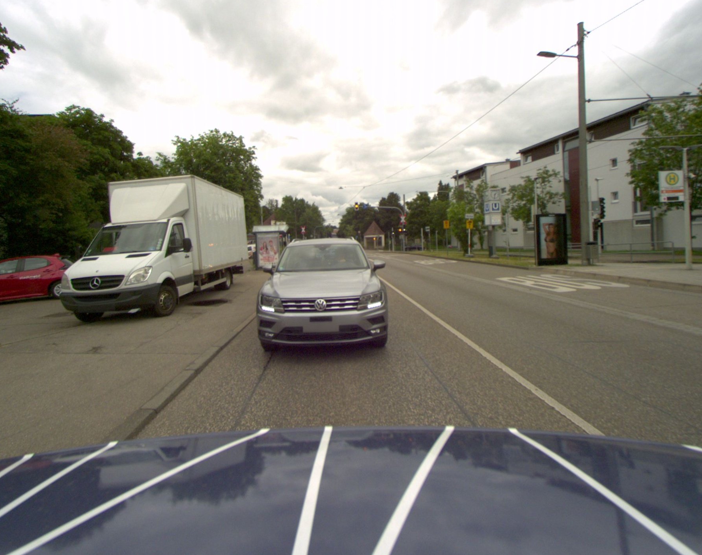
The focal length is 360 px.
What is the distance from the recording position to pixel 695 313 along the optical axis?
783cm

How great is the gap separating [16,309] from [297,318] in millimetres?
10940

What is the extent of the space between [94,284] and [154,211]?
2.35 m

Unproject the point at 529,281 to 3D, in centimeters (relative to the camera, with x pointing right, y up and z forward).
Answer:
(655, -9, 1380)

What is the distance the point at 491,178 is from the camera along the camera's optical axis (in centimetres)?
4637

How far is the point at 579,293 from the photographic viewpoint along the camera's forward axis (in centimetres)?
1067

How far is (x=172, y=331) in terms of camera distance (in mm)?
6910

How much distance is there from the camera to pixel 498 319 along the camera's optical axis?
25.2ft

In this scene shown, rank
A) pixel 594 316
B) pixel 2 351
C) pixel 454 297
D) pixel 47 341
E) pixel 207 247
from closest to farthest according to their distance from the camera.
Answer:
pixel 2 351, pixel 47 341, pixel 594 316, pixel 207 247, pixel 454 297

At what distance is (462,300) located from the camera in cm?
1003

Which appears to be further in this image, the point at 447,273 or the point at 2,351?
the point at 447,273

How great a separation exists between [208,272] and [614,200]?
33.3m

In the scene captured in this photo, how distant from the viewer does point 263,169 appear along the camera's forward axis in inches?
1963

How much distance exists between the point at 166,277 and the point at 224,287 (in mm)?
4041

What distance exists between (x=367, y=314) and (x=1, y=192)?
15.8 meters

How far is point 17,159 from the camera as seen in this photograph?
13423 millimetres

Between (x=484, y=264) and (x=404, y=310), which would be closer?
(x=404, y=310)

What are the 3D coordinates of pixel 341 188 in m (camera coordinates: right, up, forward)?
(-1.25, 10.53, 41.54)

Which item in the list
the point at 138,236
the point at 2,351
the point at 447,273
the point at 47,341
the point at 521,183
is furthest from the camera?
the point at 521,183

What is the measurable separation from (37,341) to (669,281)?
15648mm

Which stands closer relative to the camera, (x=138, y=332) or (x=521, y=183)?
(x=138, y=332)

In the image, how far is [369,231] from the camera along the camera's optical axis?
7851 centimetres

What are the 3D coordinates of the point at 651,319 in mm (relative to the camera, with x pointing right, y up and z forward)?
(5888, -791, 7578)
